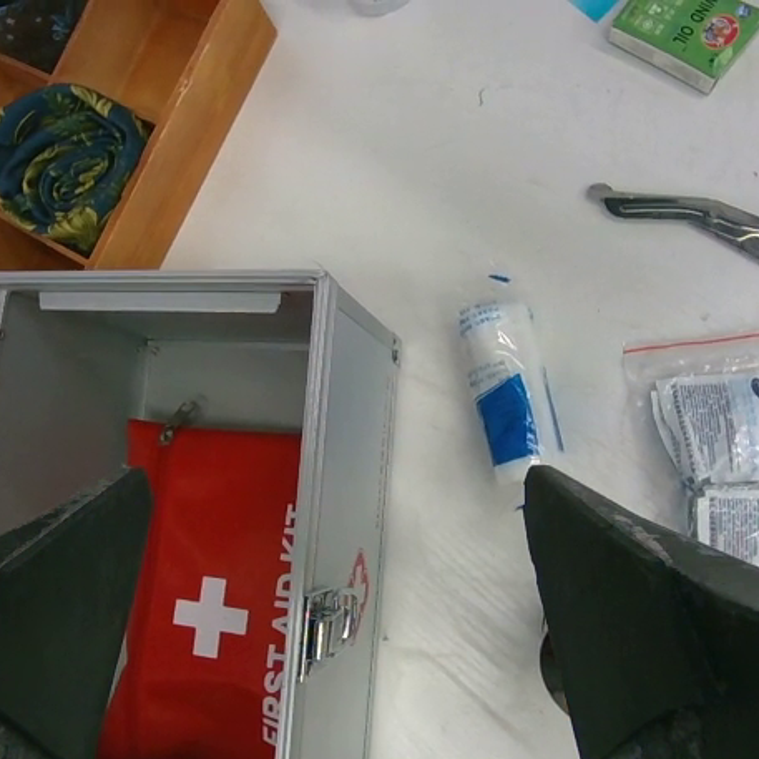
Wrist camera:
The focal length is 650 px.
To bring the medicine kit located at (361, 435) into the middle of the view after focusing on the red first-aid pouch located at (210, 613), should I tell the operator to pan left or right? right
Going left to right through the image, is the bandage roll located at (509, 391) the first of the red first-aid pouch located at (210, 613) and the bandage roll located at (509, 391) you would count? no
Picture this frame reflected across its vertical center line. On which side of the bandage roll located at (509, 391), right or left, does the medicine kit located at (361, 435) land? right
